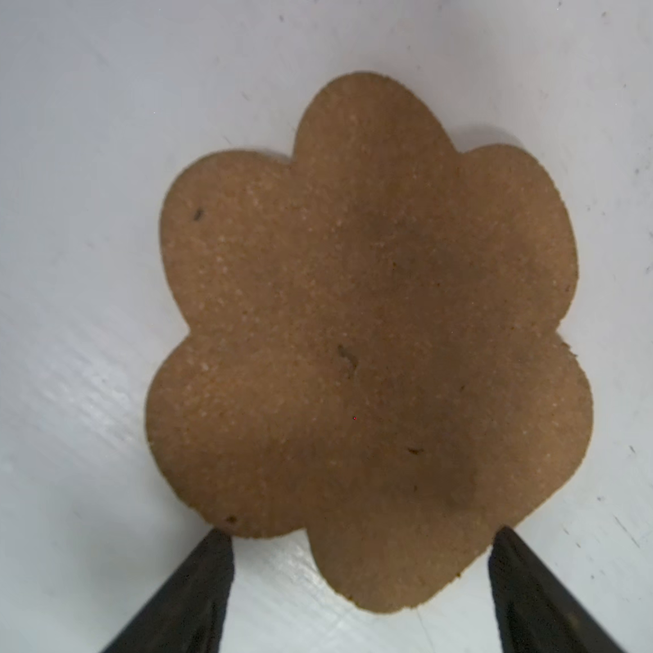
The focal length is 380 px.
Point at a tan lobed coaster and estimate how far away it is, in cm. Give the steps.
Location: (370, 403)
Edges: (161, 222), (582, 457)
Size in the image = √((582 − 161)² + (457 − 222)²) = 482 px
Actual size ≈ 12.9 cm
Depth = focal length × actual size / size in the image = 380 × 12.9 / 482 = 10.2 cm
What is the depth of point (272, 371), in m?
0.091
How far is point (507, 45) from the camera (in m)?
0.099
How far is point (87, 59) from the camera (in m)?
0.078
